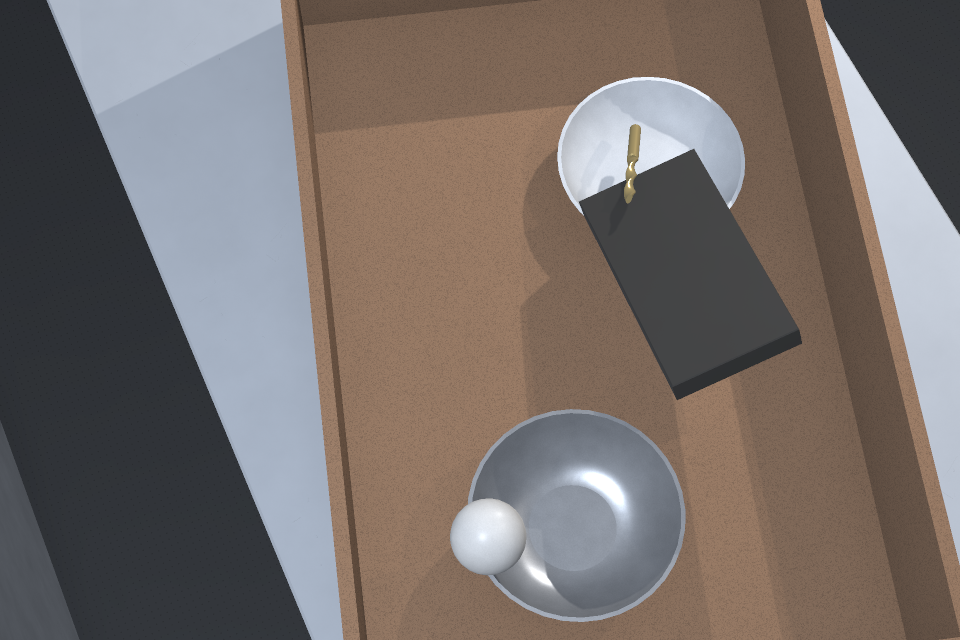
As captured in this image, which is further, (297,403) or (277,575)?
(277,575)

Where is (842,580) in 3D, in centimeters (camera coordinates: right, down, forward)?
(26.1, 18.7, 114.0)

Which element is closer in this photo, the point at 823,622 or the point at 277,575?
the point at 823,622

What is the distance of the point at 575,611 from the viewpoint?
1099mm

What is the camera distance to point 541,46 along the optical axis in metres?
1.304

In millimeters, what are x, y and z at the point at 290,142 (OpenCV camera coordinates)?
(-152, -143, 1273)

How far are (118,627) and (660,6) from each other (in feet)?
3.542

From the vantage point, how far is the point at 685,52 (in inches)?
51.30

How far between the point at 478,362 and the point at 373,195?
0.163m

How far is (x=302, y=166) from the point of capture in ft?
3.708

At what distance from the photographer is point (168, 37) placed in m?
1.308

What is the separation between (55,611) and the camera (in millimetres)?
1858

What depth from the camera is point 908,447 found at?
1069 millimetres

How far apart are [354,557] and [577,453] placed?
0.624 ft

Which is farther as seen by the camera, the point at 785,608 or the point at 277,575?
the point at 277,575

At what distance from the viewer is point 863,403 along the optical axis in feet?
3.808

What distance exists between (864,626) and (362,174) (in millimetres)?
513
